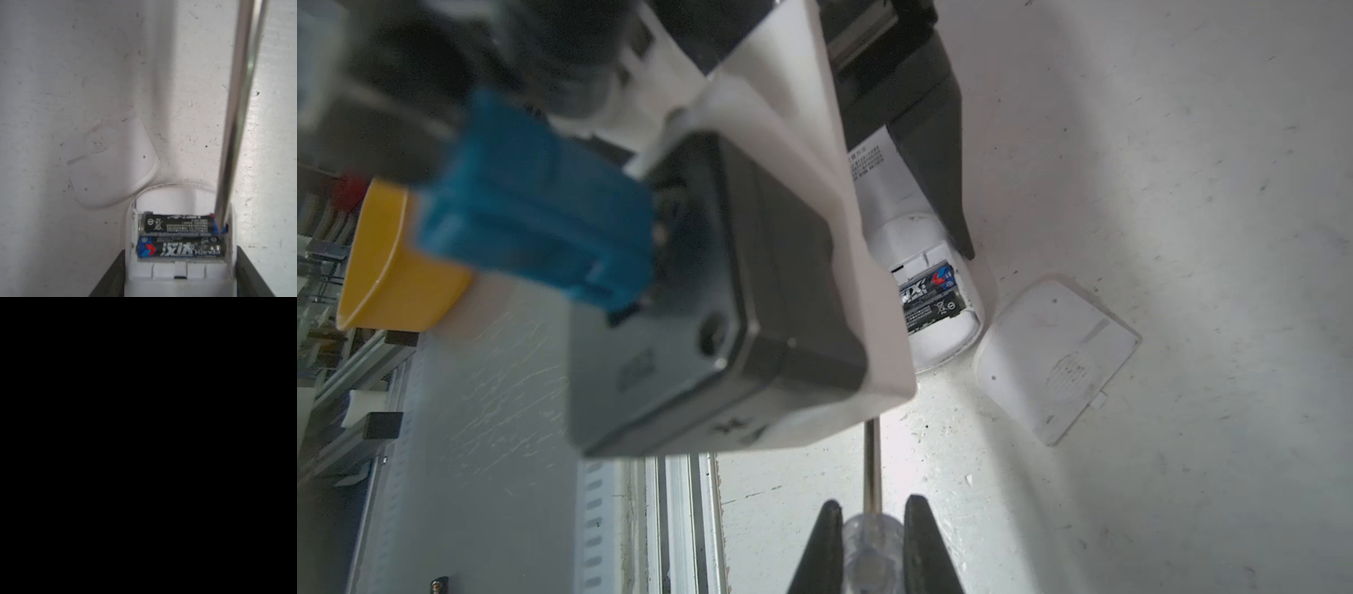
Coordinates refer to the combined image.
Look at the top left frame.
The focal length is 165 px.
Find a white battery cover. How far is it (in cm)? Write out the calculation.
Location: (114, 164)
Opposite edges: (69, 180), (151, 143)
Size in the image = sqrt((151 - 69)^2 + (180 - 143)^2) = 90 px
Physical size ≈ 5.3 cm
Depth = focal length * physical size / size in the image = 165 * 5.3 / 90 = 9.7 cm
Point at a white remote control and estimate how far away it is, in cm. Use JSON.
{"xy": [181, 282], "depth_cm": 7.5}
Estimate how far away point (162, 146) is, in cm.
9.7
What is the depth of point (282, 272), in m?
0.095
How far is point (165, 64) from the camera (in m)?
0.098
